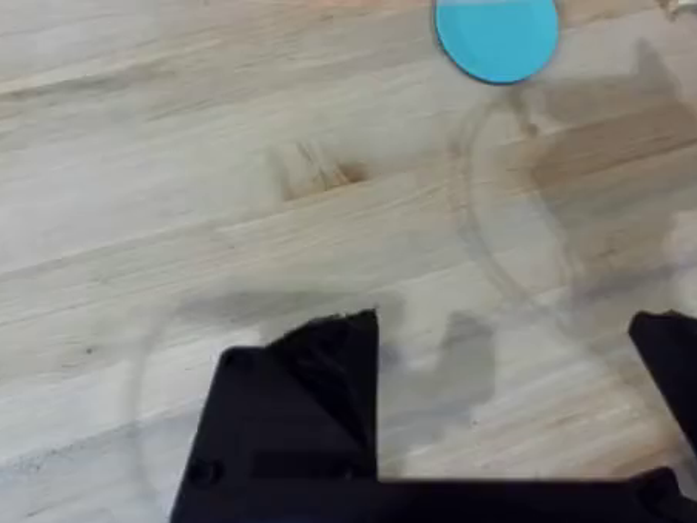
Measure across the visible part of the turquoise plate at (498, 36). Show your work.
Physical span ~ 11.3 cm
Edge pixels: (437, 42), (557, 42)
Apparent span = 557 - 437 = 120 px
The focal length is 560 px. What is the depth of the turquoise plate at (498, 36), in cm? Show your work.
Depth = focal length * physical span / apparent span = 560 * 11.3 / 120 = 52.7 cm
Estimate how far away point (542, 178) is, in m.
0.51
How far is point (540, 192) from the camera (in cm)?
50.7
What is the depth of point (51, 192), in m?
0.44
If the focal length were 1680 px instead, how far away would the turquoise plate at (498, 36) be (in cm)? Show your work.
Depth = focal length * physical span / apparent span = 1680 * 11.3 / 120 = 158.2 cm
